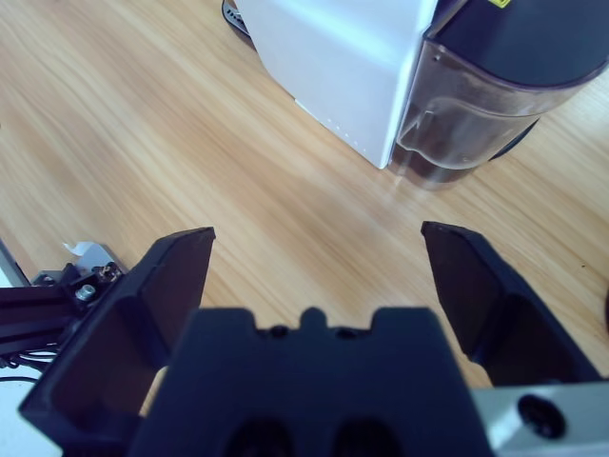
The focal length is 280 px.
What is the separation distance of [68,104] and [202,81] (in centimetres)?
19.1

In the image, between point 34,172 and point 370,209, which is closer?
point 370,209

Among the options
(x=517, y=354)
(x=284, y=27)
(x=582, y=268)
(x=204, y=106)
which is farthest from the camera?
(x=204, y=106)

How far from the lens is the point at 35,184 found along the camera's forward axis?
0.36m

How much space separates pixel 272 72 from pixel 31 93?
14.02 inches

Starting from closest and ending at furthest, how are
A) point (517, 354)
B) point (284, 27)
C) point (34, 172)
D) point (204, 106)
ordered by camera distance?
point (517, 354) < point (284, 27) < point (204, 106) < point (34, 172)

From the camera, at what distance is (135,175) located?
0.34 meters

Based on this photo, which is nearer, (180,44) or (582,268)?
(582,268)

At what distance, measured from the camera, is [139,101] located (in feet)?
1.14

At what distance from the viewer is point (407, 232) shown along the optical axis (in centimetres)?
28.2

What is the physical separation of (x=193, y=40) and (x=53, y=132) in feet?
0.72

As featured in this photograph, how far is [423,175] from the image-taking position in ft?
0.82

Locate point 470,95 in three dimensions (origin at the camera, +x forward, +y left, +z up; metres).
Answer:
(0.136, -0.076, 0.071)

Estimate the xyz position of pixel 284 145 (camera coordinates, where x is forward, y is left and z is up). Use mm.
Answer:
(312, 31, 107)

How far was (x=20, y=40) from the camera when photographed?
0.40 metres

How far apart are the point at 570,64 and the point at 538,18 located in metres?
0.03

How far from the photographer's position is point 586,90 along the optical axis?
0.882 feet

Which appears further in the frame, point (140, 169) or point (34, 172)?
point (34, 172)

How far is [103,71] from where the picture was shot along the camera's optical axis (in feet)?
1.18

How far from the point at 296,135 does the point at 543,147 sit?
0.25 m

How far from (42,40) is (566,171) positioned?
2.245 ft

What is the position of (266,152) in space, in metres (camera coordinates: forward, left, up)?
(0.314, 0.051, 0.099)

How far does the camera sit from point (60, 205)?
348 mm
